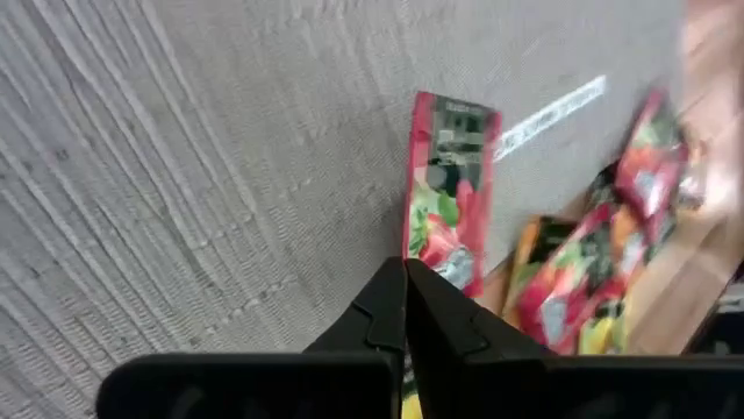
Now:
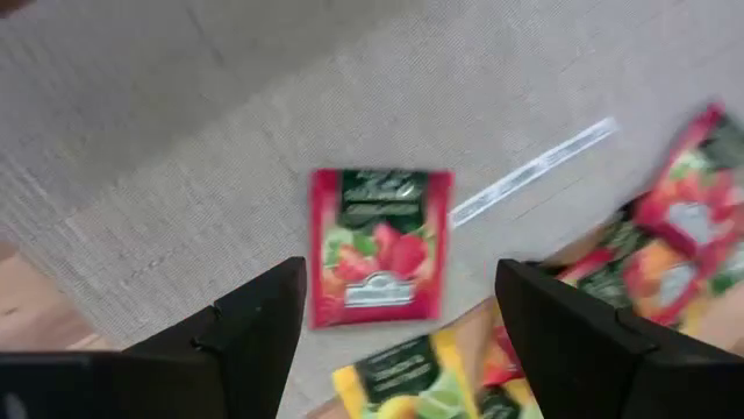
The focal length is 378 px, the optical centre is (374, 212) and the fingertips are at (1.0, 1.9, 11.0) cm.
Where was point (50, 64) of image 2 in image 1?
out of view
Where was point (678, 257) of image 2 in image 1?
[635, 223]
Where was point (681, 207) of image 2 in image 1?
[639, 176]
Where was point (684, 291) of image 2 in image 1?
[636, 256]
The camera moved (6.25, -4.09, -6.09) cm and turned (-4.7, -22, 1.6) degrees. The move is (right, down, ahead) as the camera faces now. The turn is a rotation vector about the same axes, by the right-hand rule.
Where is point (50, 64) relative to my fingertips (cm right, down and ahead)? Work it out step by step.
In image 1: out of view, so can't triangulate
Depth by eye ≈ 14.1 cm
Right of the camera ≈ -12.3 cm
Down from the camera ≈ -5.6 cm
Offset = (right, down, depth) − fingertips = (-12.3, -5.6, 14.1) − (1.0, 1.9, 11.0) = (-13.3, -7.5, 3.1) cm
Between the fingers? no
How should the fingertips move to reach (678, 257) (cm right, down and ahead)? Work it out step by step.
In image 1: (635, 223)
Lens distortion: small
With the camera's turn undone = (635, 223) rotated by (4.7, 22, -1.6) degrees = (949, 176)
Disparity in x = 949 − 678 = 271 px
Pixels from centre = 949 − 374 = 575 px
Depth = (focal length × move right − pixels from centre × move ahead) ÷ disparity = (378 × 6.25 − 575 × (-6.09)) ÷ 271 = (2362.5 − (-3501.75)) ÷ 271 = 5864.25 ÷ 271 = 21.6 cm
Right of the camera ≈ 17.6 cm
Down from the camera ≈ 2.6 cm
Offset = (right, down, depth) − fingertips = (17.6, 2.6, 21.6) − (1.0, 1.9, 11.0) = (16.6, 0.7, 10.6) cm
Between the fingers? no
